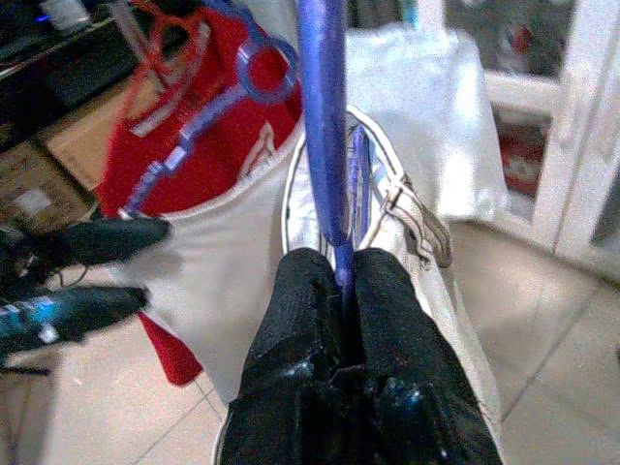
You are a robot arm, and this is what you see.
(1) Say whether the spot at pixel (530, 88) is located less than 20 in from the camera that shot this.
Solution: No
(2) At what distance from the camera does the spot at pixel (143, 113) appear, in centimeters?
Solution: 37.2 cm
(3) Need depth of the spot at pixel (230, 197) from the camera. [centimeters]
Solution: 29.7 cm
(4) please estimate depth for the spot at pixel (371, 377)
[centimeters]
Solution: 6.1 cm
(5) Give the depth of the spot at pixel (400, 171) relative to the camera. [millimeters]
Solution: 174 mm
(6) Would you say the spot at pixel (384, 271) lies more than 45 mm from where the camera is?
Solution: Yes
